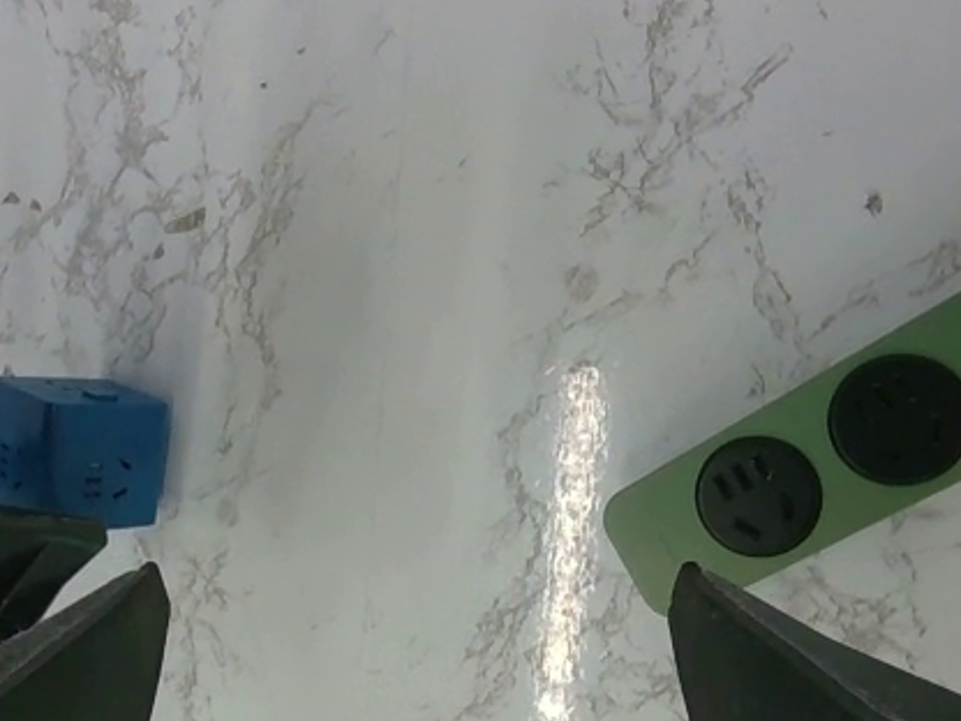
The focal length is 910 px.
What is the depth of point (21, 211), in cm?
47.0
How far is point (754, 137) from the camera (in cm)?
29.3
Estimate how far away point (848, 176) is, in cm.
28.0
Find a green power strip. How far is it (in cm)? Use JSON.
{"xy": [654, 528], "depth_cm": 29.1}
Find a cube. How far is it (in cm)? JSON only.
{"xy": [75, 447], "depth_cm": 38.5}
